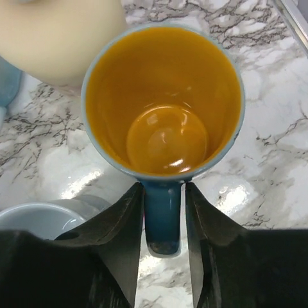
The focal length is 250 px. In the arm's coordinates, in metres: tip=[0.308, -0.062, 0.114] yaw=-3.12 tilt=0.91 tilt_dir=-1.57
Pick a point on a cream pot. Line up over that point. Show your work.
Cream pot: at (51, 32)
Where the gripper would land: (164, 188)
Error right in the picture ≈ -0.053 m
Error up in the picture ≈ 0.079 m
Picture right, in the arm's axes = (cos(yaw), sin(yaw)) = (cos(-3.12), sin(-3.12)) = (-1.000, -0.022)
Picture up, in the arm's axes = (-sin(yaw), cos(yaw)) = (0.022, -1.000)
Move = error right × picture right + error up × picture up = -0.053 × (-1.000, -0.022) + 0.079 × (0.022, -1.000) = (0.055, -0.078) m
New position = tip + move = (0.308, -0.062) + (0.055, -0.078) = (0.363, -0.140) m
Distance to move = √(0.055² + (-0.078)²) = 0.095 m
Lined up already (within 0.02 m)? 0.095 ≥ 0.02, so no
